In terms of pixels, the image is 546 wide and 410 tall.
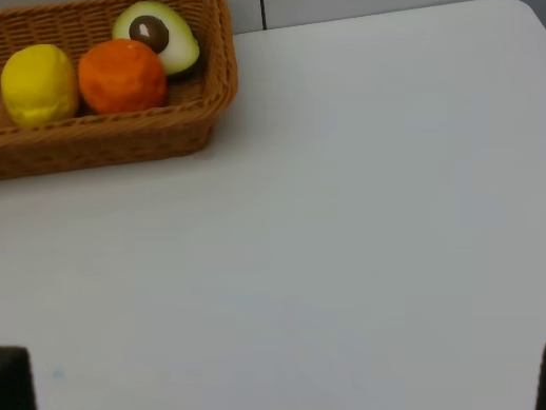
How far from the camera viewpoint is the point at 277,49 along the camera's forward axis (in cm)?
64.9

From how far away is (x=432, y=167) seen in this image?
517 millimetres

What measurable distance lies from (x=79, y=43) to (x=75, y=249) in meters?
0.233

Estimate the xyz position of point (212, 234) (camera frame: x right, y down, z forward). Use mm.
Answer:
(-47, 23, 490)

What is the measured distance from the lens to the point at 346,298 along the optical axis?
439 millimetres

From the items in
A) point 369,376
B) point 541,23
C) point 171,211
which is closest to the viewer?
point 369,376

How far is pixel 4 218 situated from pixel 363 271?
0.293 metres

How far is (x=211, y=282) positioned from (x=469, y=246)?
7.40 inches

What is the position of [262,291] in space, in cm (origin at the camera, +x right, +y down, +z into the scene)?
(-0.7, 6.1, 44.9)

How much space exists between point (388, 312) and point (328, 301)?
0.135 ft

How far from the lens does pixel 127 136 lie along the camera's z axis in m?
0.506

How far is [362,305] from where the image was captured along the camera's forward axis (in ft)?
1.424

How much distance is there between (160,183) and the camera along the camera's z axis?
1.746ft

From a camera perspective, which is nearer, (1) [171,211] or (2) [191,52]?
(1) [171,211]

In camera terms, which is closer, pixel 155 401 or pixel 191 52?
pixel 155 401

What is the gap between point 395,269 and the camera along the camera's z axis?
1.483ft

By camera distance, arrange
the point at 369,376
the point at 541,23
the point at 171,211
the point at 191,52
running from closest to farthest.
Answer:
the point at 369,376 → the point at 171,211 → the point at 191,52 → the point at 541,23

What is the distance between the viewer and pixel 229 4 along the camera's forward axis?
64.5 centimetres

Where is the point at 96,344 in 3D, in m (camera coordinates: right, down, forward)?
(-0.120, 0.095, 0.433)

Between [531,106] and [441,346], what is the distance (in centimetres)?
25.6

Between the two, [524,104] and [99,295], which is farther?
[524,104]

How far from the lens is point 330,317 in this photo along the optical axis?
42.9 centimetres

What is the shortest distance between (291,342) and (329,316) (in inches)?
1.25
